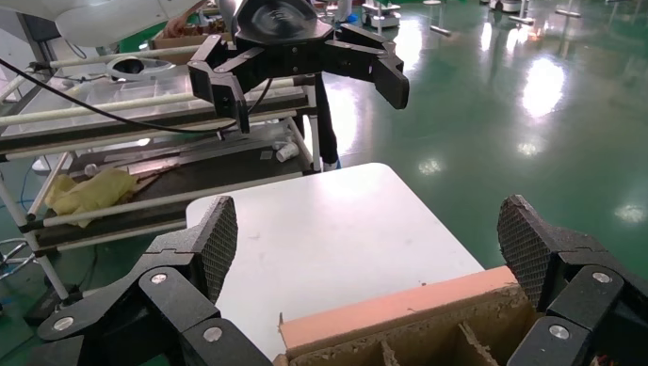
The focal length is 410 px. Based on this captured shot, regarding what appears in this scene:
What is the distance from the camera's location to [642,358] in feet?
0.302

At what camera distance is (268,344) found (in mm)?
577

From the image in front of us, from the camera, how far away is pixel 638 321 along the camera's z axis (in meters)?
0.090

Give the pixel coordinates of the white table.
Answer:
[332, 228]

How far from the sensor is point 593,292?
0.092 metres

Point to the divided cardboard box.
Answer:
(407, 309)
